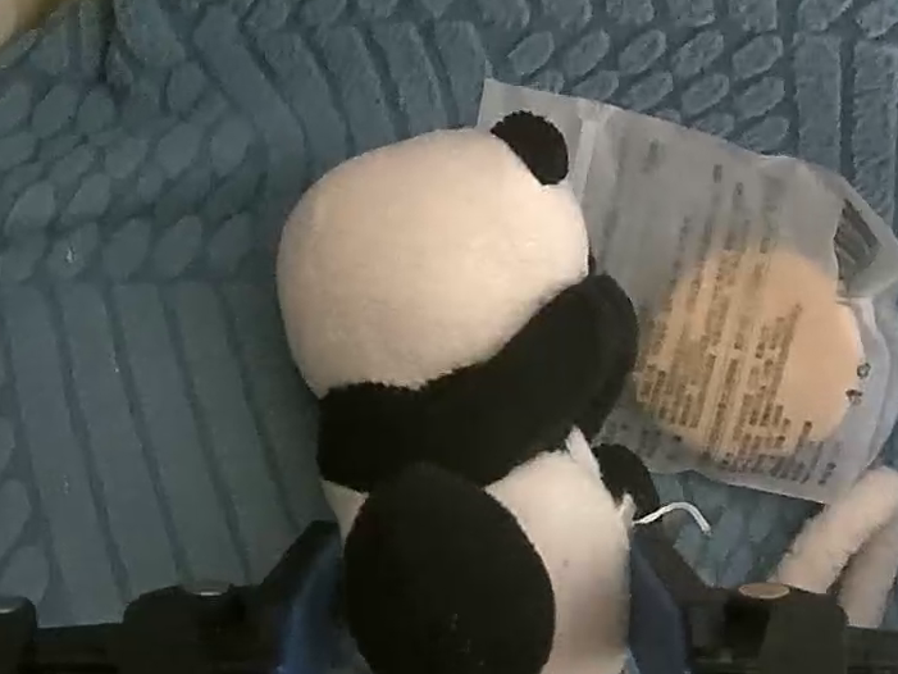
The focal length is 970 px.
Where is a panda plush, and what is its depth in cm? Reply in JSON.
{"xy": [463, 346], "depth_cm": 14.7}
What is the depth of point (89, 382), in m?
0.159
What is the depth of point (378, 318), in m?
0.149
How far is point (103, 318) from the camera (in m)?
0.164
